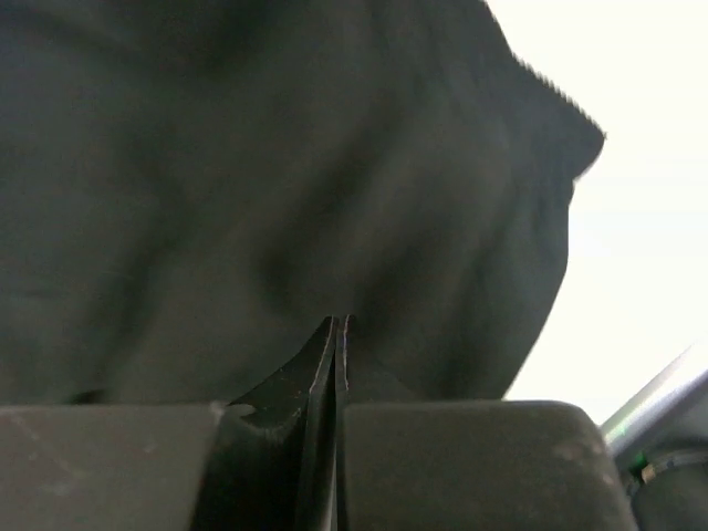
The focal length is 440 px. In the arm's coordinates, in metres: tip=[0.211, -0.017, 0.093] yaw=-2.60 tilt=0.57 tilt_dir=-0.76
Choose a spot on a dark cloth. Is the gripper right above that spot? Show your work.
Dark cloth: pixel (232, 172)
Where the gripper would land: (367, 266)
Gap right in the picture ≈ -0.059 m
Gap up in the picture ≈ 0.045 m
Picture right, in the arm's axes = (cos(yaw), sin(yaw)) = (cos(-2.60), sin(-2.60)) = (-0.857, -0.516)
Picture up, in the arm's axes = (-sin(yaw), cos(yaw)) = (0.516, -0.857)
Move = gap right · picture right + gap up · picture up = -0.059 · (-0.857, -0.516) + 0.045 · (0.516, -0.857) = (0.074, -0.008) m
Goal = tip + move = (0.211, -0.017) + (0.074, -0.008) = (0.285, -0.025) m
Distance to move = √(0.074² + (-0.008)²) = 0.074 m
Lined up (within 0.02 m)? 0.074 ≥ 0.02, so no
